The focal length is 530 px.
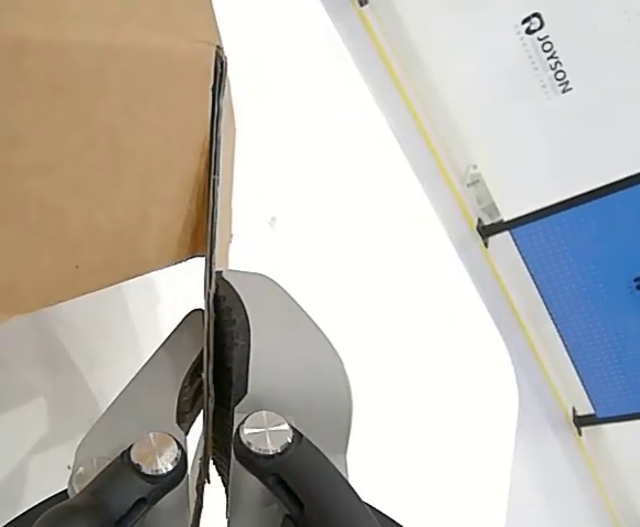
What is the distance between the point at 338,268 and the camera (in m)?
0.33

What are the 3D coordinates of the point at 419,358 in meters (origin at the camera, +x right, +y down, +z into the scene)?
(0.064, 0.070, 0.374)

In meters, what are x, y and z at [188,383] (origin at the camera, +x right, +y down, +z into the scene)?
(-0.029, 0.027, 0.109)

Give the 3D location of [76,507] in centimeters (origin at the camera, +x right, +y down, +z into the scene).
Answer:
(-3.7, 3.7, 7.2)

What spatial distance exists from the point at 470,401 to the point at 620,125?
2.65 m

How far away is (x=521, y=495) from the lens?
2385 millimetres

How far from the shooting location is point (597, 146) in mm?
2727

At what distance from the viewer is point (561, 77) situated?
8.610 ft

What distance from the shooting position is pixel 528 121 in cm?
277.3

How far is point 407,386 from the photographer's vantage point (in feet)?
1.14

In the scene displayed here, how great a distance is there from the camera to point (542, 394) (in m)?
3.10

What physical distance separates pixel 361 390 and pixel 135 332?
0.15m

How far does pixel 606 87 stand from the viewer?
258.3 centimetres

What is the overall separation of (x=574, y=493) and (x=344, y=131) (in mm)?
3262

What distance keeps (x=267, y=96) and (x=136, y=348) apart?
200mm

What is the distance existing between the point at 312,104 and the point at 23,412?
11.35 inches

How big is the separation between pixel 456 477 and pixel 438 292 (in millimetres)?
144

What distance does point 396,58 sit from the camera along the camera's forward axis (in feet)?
9.28
